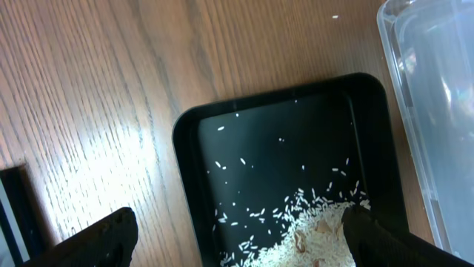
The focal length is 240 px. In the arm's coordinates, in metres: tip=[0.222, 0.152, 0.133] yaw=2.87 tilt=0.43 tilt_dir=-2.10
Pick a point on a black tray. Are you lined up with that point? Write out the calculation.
Black tray: at (328, 116)
Spot straight below the gripper: (221, 162)
Error right in the picture ≈ 0.107 m
Error up in the picture ≈ 0.047 m
Picture right, in the arm's axes = (cos(yaw), sin(yaw)) = (cos(2.87), sin(2.87)) = (-0.963, 0.268)
Picture up, in the arm's axes = (-sin(yaw), cos(yaw)) = (-0.268, -0.963)
Move = error right × picture right + error up × picture up = 0.107 × (-0.963, 0.268) + 0.047 × (-0.268, -0.963) = (-0.116, -0.017) m
Goal = tip + move = (0.222, 0.152) + (-0.116, -0.017) = (0.106, 0.135) m
Length of the move = √((-0.116)² + (-0.017)²) = 0.117 m
Lined up (within 0.02 m)? 0.117 ≥ 0.02, so no
